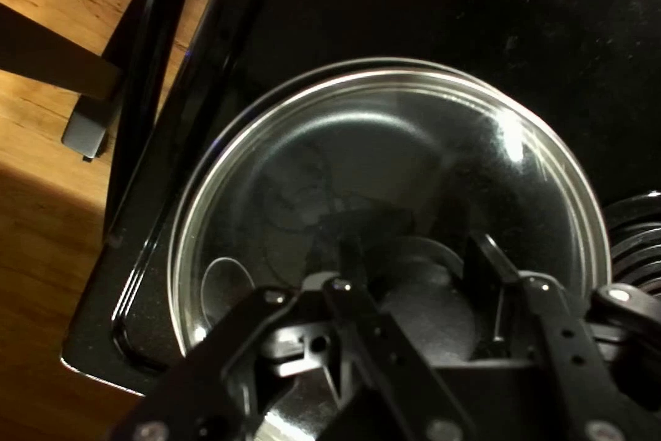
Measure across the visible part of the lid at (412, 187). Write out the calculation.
Actual size ≈ 16.7 cm
Endpoints: (178, 219), (578, 165)
Size in the image = √((578 - 178)² + (219 - 165)²) = 404 px
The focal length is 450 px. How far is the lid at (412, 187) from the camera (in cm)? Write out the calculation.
Distance from the camera = focal length × actual size / size in the image = 450 × 16.7 / 404 = 18.6 cm
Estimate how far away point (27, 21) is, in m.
0.613
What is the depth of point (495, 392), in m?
0.090
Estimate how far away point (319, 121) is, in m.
0.189
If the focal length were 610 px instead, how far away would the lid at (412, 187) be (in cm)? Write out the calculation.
Distance from the camera = focal length × actual size / size in the image = 610 × 16.7 / 404 = 25.2 cm
